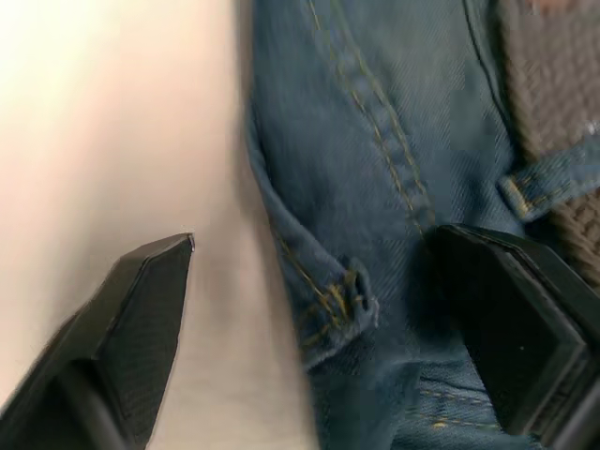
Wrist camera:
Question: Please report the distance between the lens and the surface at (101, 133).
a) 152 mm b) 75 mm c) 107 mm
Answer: c

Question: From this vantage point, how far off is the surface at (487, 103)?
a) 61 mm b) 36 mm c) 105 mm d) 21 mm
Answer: c

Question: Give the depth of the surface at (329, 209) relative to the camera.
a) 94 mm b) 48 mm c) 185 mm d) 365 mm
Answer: a

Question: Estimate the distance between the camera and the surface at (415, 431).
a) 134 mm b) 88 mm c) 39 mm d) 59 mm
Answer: b

